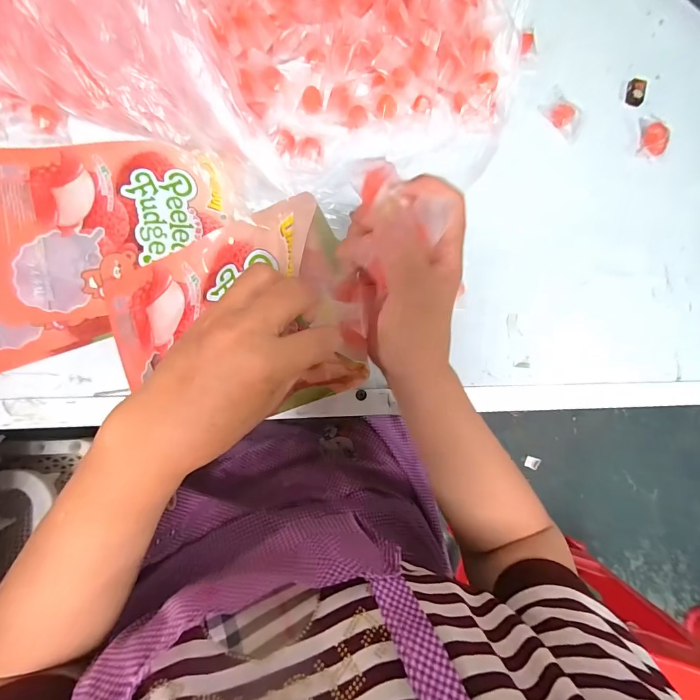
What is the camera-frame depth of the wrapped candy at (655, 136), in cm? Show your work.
Opposite edges: (653, 118), (654, 158)
Real size across the view ≈ 4.2 cm
Apparent size = sqrt((654 - 653)^2 + (158 - 118)^2) = 40 px
Focal length ≈ 380 px
Depth = focal length * real size / apparent size = 380 * 4.2 / 40 = 39.9 cm
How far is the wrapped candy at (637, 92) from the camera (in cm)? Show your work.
Opposite edges: (638, 78), (632, 107)
Real size across the view ≈ 3.3 cm
Apparent size = sqrt((638 - 632)^2 + (107 - 78)^2) = 30 px
Depth = focal length * real size / apparent size = 380 * 3.3 / 30 = 41.8 cm
